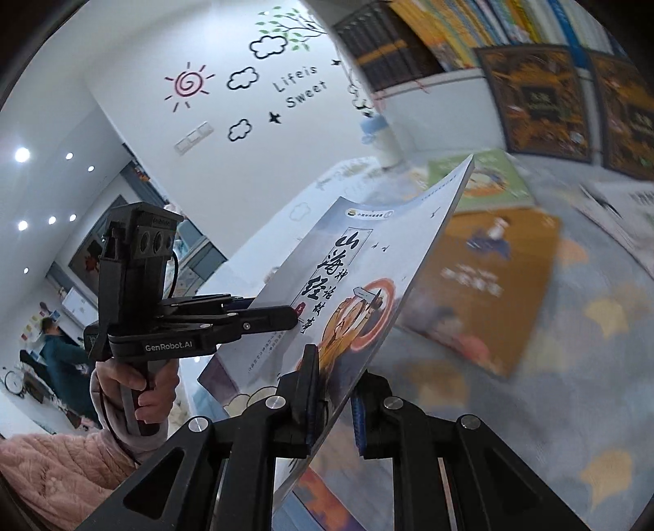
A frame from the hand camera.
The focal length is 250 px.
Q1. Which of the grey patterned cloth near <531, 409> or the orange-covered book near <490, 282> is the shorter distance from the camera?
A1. The nearer one is the grey patterned cloth.

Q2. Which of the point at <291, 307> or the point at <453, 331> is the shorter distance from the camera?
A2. The nearer one is the point at <291, 307>.

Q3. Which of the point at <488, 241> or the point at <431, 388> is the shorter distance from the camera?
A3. The nearer one is the point at <431, 388>.

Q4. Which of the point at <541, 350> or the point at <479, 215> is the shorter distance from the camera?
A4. The nearer one is the point at <541, 350>.

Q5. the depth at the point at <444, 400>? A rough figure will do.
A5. Maybe 7 inches.

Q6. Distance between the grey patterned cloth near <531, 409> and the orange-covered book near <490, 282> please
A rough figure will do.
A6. Roughly 5 inches.

